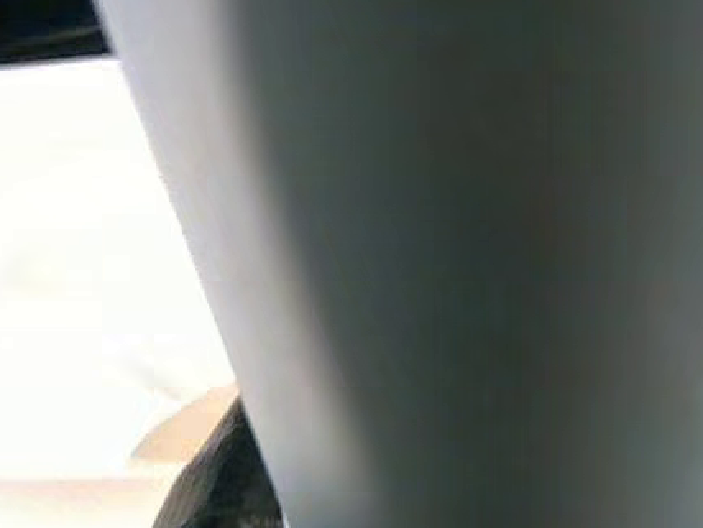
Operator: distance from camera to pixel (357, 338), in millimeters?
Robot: 52mm or so.
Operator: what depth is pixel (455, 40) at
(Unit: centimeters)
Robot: That's 4.1cm.
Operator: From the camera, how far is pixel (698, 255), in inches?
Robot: 2.4in, roughly.
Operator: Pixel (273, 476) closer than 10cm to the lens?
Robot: yes
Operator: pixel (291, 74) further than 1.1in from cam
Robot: yes
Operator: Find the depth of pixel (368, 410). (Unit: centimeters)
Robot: Estimated at 5.5cm.
